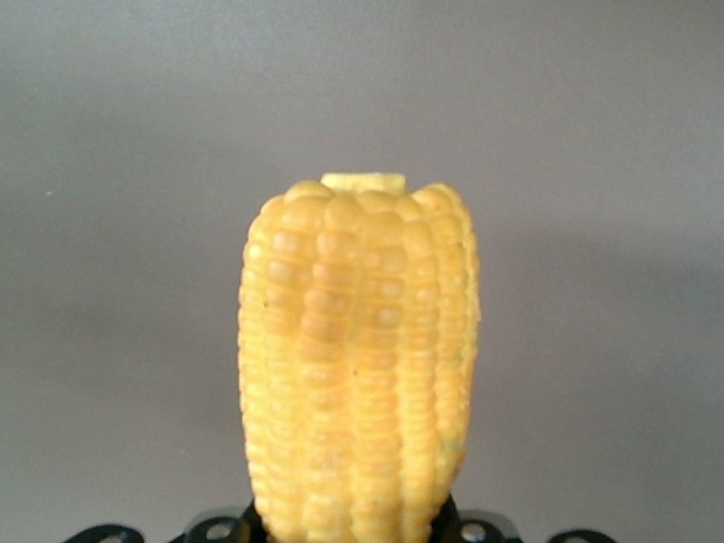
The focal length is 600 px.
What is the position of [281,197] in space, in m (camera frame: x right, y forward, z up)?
(-0.014, 0.111, 0.014)

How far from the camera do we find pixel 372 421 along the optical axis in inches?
4.34

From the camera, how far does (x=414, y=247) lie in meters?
0.107

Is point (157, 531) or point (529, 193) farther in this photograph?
point (157, 531)

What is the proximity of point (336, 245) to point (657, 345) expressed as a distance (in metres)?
0.268

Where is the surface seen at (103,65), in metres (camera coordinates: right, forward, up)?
(-0.138, 0.331, 0.111)

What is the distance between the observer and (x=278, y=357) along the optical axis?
0.109m

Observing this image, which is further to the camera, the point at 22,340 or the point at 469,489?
the point at 22,340

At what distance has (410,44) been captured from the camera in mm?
299

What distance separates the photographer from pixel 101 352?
0.374m

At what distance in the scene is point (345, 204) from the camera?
109mm

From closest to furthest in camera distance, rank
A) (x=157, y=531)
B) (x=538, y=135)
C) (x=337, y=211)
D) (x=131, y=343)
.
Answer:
(x=337, y=211) < (x=538, y=135) < (x=131, y=343) < (x=157, y=531)

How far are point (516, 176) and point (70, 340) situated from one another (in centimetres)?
28.0

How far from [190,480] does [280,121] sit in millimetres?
229

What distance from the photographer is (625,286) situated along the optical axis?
30.8cm

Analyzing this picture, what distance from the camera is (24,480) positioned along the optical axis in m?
0.408

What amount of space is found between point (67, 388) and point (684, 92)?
38.9 cm
